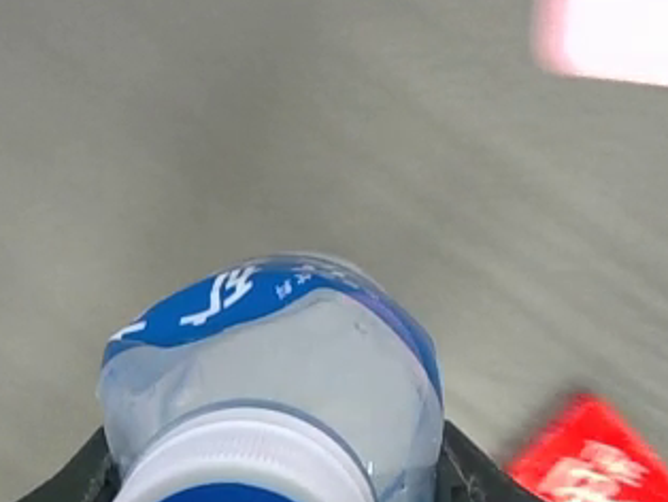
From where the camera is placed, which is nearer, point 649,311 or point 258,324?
point 258,324

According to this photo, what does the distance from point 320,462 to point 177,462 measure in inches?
0.62

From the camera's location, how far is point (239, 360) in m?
0.110

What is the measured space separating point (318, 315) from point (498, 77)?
0.256 metres

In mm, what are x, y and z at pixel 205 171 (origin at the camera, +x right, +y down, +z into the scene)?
(-52, -32, 342)

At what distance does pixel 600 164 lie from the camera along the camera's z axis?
0.348 meters

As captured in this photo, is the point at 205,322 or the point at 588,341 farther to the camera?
the point at 588,341

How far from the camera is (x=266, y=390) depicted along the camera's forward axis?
10.7cm

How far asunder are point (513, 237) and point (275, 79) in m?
0.116

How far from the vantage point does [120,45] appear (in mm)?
344

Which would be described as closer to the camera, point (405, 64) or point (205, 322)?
point (205, 322)

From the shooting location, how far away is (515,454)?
341 mm

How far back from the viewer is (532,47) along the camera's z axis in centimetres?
35.0

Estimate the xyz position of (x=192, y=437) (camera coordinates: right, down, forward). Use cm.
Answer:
(-1.6, 2.1, 9.4)

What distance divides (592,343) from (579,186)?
6.5 centimetres

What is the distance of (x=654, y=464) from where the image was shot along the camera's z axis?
0.326 meters

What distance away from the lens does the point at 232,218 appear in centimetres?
34.2

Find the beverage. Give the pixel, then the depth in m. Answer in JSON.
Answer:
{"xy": [266, 422], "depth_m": 0.096}
